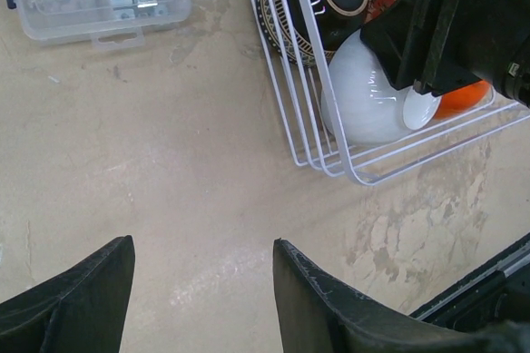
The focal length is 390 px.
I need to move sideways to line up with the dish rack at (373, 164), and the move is 7 inches to the right.
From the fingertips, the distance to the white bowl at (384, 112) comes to 10 inches.
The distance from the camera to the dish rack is 18 inches.
